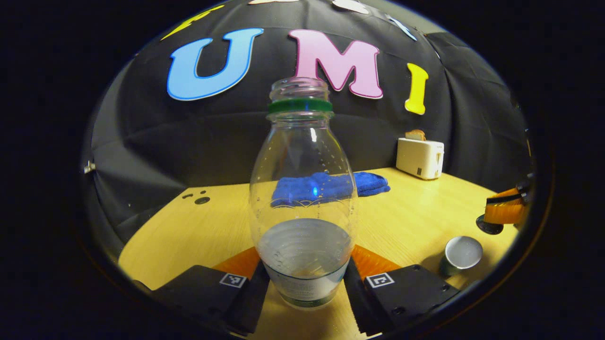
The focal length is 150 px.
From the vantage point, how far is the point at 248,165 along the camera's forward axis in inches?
18.41

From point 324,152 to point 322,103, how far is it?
30 millimetres

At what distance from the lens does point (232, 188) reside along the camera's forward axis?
0.46m

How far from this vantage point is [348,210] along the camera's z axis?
0.08 metres

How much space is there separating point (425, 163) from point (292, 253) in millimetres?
614

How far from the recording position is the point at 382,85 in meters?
0.43

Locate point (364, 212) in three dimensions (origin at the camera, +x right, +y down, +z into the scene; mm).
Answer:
(143, 103, 318)

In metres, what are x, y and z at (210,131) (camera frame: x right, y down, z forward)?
(-0.277, -0.143, 0.377)

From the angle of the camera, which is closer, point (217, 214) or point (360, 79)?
point (217, 214)

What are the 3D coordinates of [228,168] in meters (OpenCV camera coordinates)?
(-0.243, -0.017, 0.453)

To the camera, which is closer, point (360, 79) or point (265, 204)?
point (265, 204)

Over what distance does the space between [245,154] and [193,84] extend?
32.1 centimetres

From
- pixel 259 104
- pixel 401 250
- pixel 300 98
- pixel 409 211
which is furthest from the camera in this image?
pixel 259 104

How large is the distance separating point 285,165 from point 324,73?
46.1 cm

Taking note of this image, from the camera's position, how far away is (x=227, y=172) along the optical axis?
45.8 centimetres

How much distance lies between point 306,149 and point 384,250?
0.803ft

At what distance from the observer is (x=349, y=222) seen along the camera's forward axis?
79 millimetres

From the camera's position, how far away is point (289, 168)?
0.07 metres

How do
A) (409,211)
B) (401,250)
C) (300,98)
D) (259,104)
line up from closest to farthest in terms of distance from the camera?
(300,98), (401,250), (409,211), (259,104)

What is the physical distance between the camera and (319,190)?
0.07m

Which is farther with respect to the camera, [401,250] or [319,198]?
[401,250]

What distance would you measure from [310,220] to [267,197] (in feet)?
0.09

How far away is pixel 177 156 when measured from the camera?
0.38 metres
